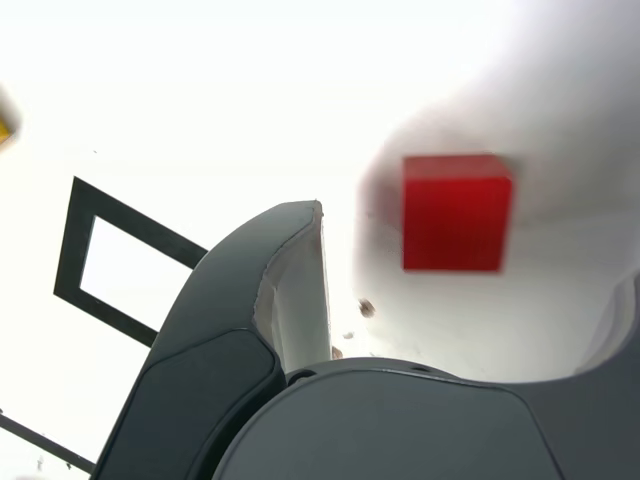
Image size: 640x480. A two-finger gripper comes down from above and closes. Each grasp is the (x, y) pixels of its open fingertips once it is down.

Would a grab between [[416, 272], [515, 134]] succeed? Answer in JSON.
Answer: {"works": true}

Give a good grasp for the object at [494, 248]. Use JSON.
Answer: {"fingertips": [[378, 204], [522, 201]]}

